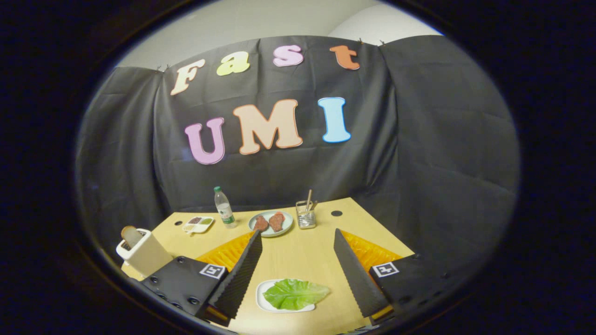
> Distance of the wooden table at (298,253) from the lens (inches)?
about 18.4 in
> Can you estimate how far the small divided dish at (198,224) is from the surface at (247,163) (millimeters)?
about 509 mm
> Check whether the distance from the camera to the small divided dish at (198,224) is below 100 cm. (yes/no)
yes
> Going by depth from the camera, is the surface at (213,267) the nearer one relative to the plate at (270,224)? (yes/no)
yes
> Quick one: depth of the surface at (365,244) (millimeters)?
about 106 mm
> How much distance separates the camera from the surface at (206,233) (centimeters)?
about 58.2 cm
